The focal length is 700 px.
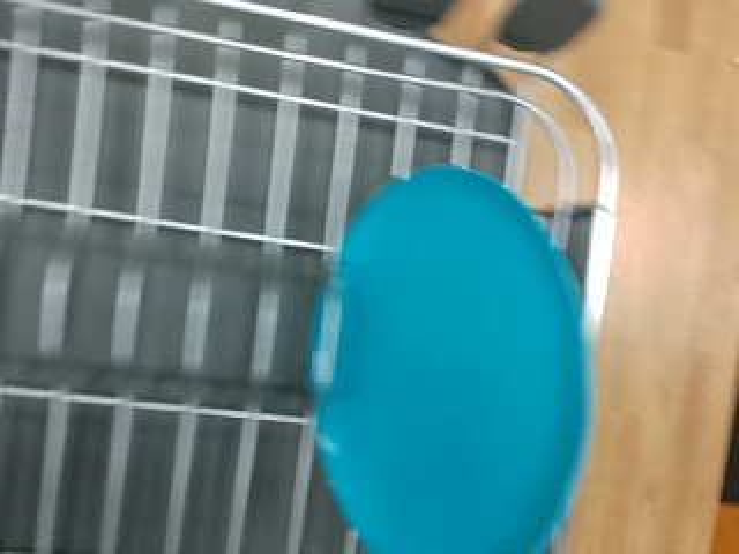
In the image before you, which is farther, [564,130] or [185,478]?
[564,130]

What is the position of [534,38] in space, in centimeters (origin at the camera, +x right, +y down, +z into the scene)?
(7.1, -11.1, 33.2)

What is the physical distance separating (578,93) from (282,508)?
10.26 inches

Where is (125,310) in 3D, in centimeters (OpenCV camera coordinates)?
(-12.2, 1.7, 33.8)

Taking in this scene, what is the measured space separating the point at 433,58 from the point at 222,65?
0.111 metres

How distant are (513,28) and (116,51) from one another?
0.647 feet

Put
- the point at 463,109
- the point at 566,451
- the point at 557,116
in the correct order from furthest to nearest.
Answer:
the point at 557,116 → the point at 463,109 → the point at 566,451

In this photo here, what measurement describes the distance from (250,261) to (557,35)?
18.8 centimetres

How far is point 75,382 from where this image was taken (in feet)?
1.184

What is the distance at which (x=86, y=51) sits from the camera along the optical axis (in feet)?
1.166

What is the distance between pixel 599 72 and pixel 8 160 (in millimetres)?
337

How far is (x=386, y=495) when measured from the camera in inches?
13.19

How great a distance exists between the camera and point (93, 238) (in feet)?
1.181

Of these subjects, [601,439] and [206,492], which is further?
[601,439]

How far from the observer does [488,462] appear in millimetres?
293

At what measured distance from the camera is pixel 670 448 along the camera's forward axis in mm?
465

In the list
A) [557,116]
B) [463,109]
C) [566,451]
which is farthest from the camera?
[557,116]

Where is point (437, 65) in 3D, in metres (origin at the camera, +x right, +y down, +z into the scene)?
(0.030, -0.114, 0.383)

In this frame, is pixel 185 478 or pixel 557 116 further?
pixel 557 116

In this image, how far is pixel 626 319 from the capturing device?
0.455 metres

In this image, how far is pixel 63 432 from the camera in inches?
14.10

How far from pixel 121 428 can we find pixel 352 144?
19.0cm

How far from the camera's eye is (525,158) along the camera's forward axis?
42.4 cm
